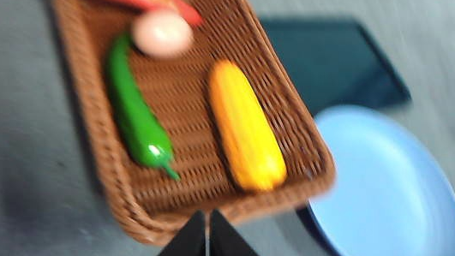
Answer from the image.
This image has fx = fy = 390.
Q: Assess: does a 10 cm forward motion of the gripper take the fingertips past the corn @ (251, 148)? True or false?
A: false
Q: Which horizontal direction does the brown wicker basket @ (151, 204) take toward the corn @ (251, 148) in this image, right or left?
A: right
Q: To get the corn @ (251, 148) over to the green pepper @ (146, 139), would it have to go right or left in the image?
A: left
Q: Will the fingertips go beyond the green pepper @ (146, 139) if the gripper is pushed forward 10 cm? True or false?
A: false
